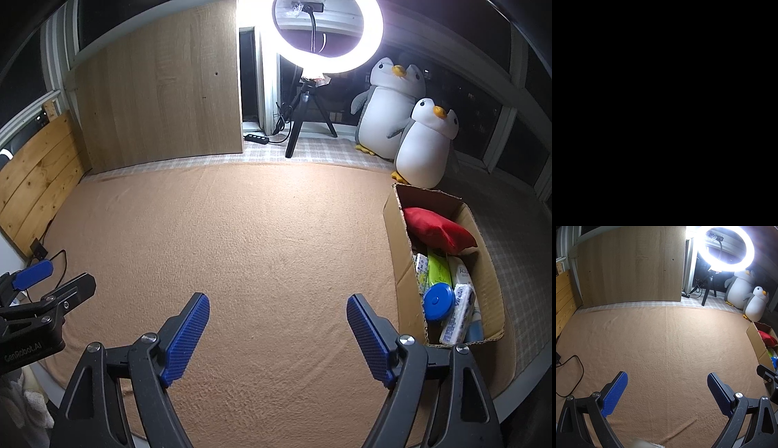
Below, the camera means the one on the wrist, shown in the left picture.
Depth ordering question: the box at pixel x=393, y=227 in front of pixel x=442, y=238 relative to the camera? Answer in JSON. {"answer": false}
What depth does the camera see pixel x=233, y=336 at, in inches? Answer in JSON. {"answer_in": 9.1}
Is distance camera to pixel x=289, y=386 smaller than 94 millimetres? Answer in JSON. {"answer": false}
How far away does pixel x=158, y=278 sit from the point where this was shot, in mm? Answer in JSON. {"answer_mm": 280}
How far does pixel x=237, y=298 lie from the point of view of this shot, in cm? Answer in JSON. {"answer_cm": 26.3}
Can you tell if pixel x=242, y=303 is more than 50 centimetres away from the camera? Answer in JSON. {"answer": false}
